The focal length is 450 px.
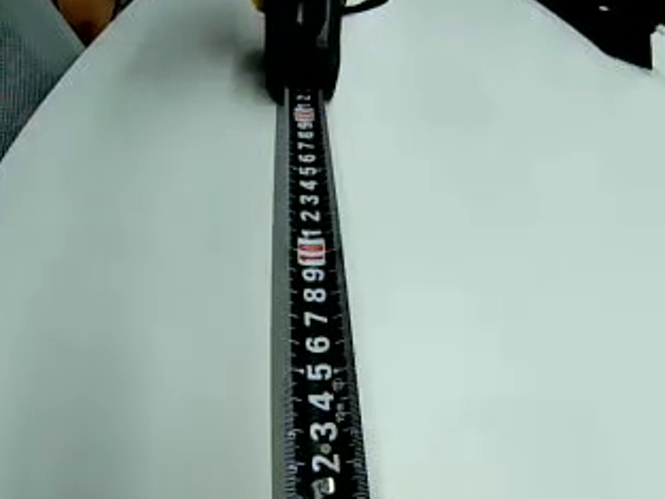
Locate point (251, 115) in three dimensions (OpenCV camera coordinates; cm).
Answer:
(-4.7, -7.9, 25.5)

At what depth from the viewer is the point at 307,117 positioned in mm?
236

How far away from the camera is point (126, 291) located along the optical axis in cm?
17.0

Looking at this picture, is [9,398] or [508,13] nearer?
[9,398]

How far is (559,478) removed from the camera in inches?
5.07

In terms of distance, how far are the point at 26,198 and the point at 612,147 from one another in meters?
0.373

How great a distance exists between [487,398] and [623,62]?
462mm

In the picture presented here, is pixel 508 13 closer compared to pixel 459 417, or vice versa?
pixel 459 417

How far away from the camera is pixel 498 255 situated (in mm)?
194

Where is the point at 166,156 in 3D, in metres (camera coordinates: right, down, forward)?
(-0.089, -0.052, 0.228)

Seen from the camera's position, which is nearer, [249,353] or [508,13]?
[249,353]

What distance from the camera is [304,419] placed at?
0.425ft

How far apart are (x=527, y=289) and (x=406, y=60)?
21.1cm

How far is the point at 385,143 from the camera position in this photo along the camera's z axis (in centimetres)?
24.2

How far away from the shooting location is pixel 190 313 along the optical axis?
0.165 m

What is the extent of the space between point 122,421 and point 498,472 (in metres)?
0.130

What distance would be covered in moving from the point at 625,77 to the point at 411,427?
433mm

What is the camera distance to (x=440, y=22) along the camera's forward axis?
1.270ft

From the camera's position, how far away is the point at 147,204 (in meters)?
0.203

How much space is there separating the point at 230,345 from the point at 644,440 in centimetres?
17.0

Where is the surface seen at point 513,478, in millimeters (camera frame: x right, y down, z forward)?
(62, 77, 130)

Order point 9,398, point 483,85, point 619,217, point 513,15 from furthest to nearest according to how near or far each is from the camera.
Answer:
point 513,15 > point 483,85 > point 619,217 > point 9,398

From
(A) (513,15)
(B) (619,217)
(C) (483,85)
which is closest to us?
(B) (619,217)
